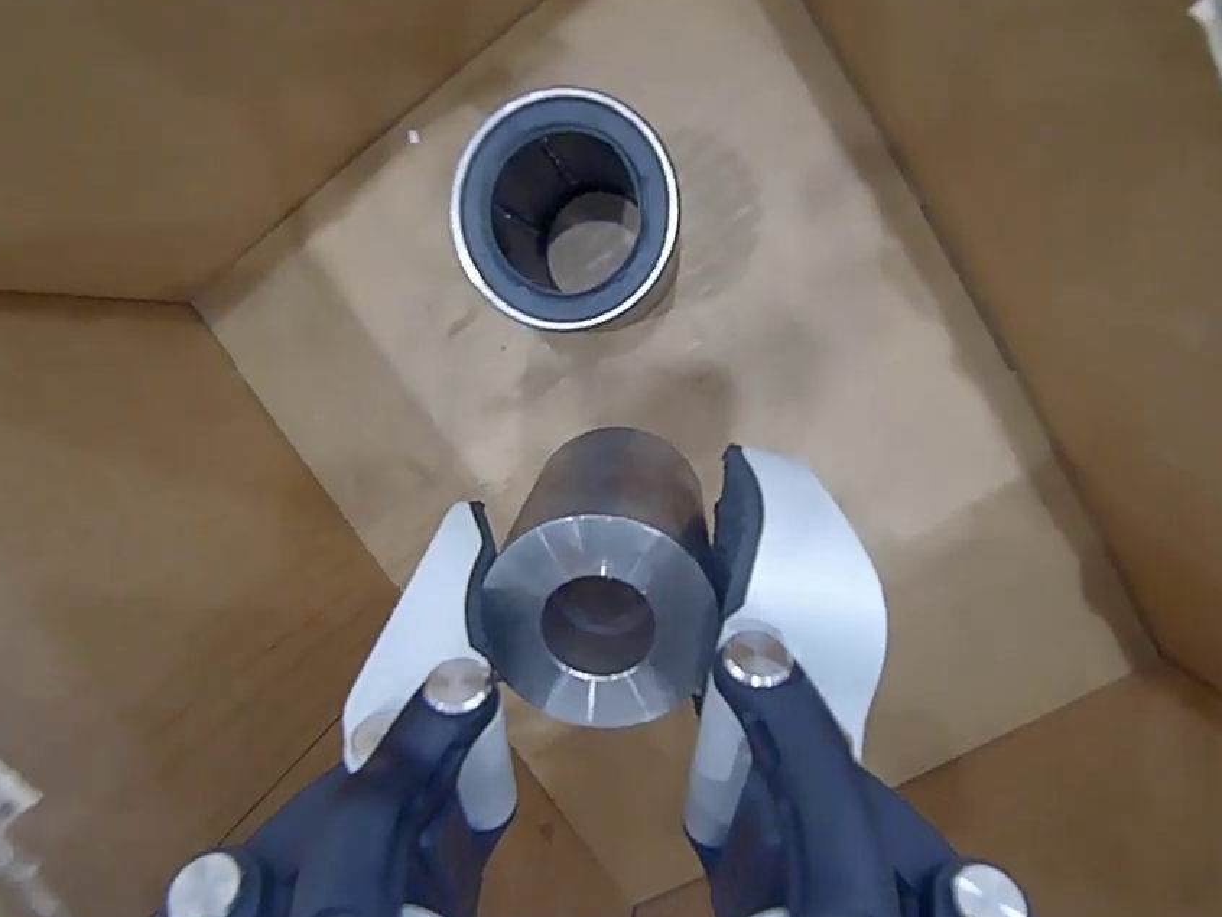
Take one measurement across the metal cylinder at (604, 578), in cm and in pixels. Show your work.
True size ~ 3.2 cm
Endpoints: (484, 596), (706, 564)
Apparent size = sqrt((706 - 484)**2 + (596 - 564)**2) = 224 px
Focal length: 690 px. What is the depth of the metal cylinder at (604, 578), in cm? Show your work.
Distance = focal length * true size / apparent size = 690 * 3.2 / 224 = 9.9 cm
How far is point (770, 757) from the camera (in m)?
0.078
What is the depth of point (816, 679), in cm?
8.5
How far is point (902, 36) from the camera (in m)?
0.157
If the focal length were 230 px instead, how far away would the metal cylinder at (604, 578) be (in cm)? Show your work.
Distance = focal length * true size / apparent size = 230 * 3.2 / 224 = 3.3 cm
